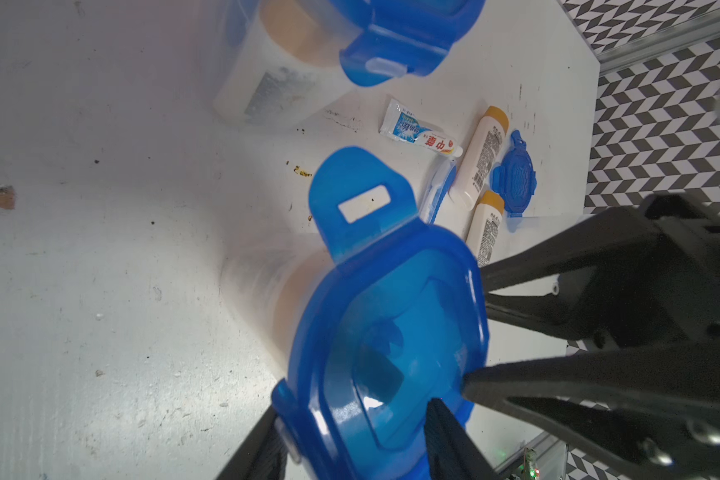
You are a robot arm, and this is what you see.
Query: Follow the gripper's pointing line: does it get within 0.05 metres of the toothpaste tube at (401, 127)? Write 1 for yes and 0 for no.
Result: 0
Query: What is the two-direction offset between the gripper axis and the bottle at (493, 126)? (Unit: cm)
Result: Right: 17.2 centimetres; up: 6.0 centimetres.
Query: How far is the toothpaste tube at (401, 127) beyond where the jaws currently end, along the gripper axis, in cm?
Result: 21.7 centimetres.
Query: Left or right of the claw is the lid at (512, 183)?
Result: Right.
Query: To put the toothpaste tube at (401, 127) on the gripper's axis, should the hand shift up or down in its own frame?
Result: Up.
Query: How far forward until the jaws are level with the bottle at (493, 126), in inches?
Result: 11.3 inches.
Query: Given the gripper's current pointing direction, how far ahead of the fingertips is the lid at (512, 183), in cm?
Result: 31.8 centimetres.
